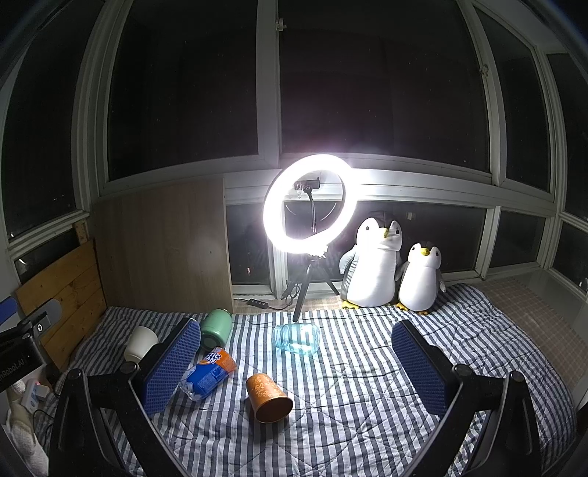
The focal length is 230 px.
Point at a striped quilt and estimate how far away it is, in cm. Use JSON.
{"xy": [358, 418], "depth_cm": 33.5}
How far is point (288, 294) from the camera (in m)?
0.760
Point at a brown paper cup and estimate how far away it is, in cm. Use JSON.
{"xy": [270, 403], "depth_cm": 35.5}
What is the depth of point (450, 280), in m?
0.802
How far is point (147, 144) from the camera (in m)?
0.569
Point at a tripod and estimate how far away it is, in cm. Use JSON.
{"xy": [313, 262], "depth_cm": 66.0}
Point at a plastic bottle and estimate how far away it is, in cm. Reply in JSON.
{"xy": [301, 338], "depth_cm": 49.9}
